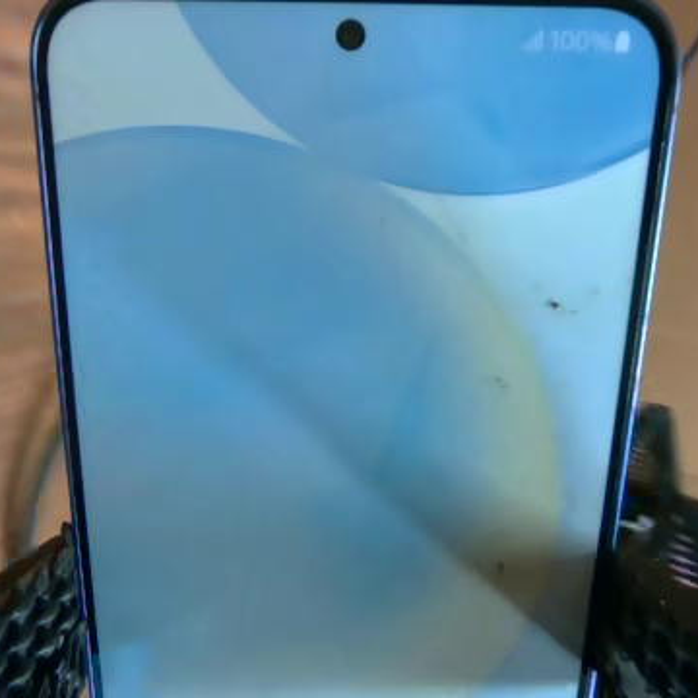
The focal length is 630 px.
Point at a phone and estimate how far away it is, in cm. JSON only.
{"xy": [355, 175], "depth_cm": 7.6}
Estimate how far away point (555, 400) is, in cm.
8.2
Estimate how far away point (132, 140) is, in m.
0.075
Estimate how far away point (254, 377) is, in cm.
8.2
